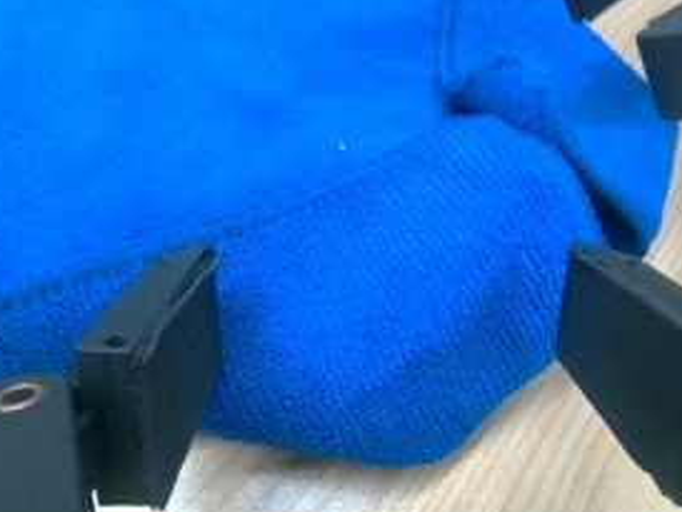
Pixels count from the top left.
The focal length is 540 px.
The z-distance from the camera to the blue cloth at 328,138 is 0.164 meters.
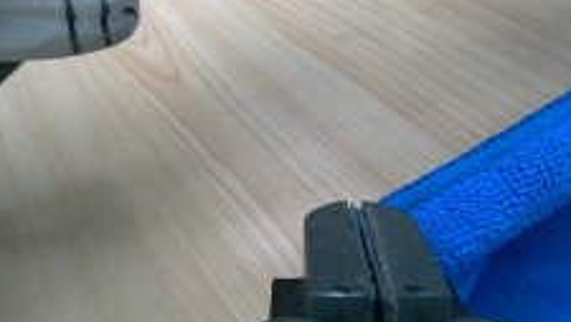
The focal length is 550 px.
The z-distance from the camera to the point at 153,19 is 0.299 meters.
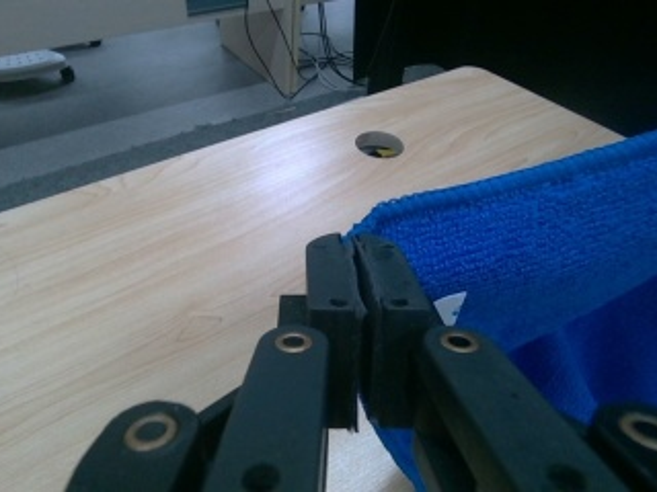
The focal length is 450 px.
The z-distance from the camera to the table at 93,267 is 0.312 meters.
